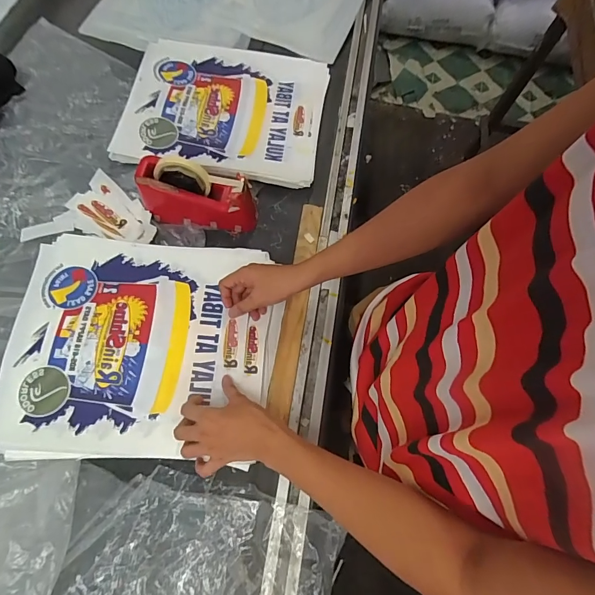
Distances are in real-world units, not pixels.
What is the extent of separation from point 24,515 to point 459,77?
7.305 ft

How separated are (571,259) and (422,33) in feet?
6.496

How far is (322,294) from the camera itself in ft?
2.227

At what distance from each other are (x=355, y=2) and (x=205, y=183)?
0.663m

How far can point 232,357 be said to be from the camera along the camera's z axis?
605 mm

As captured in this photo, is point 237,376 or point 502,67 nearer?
point 237,376

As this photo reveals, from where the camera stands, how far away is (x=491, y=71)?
73.07 inches

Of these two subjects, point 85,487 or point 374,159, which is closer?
point 85,487

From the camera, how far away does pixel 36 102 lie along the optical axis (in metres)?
0.795

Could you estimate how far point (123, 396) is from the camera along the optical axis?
1.887 ft

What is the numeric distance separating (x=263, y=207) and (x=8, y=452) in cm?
56.3

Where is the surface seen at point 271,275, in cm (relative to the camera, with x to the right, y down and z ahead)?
(-3.9, -3.2, 56.1)

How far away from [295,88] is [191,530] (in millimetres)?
848

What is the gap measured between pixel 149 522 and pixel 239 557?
13.8 cm

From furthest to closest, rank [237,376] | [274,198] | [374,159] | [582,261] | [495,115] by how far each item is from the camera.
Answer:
[374,159] > [495,115] > [274,198] > [237,376] > [582,261]

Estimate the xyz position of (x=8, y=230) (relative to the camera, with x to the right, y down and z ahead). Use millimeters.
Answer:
(-531, -123, 691)

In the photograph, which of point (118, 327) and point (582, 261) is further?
point (118, 327)

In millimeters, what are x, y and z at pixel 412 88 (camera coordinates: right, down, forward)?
(553, -1002, 1808)

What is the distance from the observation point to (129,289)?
635 mm

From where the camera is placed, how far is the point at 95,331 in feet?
1.987

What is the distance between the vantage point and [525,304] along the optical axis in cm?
31.1

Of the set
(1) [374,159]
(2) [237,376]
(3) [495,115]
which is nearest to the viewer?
(2) [237,376]

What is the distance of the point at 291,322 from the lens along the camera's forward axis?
0.643 m
